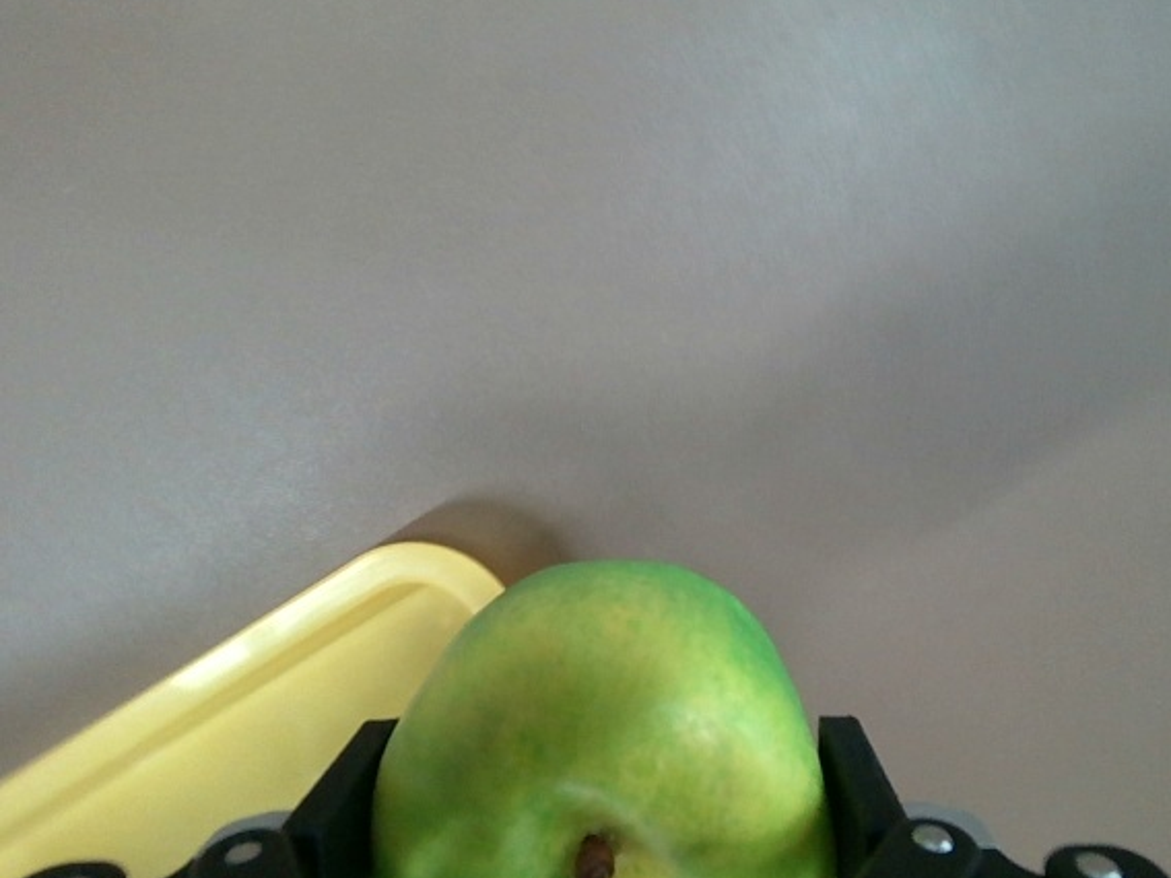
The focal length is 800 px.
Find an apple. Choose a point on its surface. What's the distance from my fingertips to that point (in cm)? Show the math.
Where the fingertips would meet: at (612, 740), depth ~ 16.4 cm
Apple: at (603, 765), depth ~ 12.4 cm
Forward = object depth - fingertip depth = 12.4 - 16.4 = -4.0 cm
Right of the fingertips ~ 0.1 cm
Down from the fingertips ~ -1.1 cm
Total distance = sqrt(forward**2 + right**2 + down**2) = sqrt((-4.0)**2 + 0.1**2 + (-1.1)**2) = 4.1 cm
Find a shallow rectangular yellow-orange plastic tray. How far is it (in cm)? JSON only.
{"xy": [227, 745], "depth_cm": 31.1}
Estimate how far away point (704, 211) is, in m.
0.273
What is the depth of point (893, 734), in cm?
30.9
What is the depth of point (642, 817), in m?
0.124
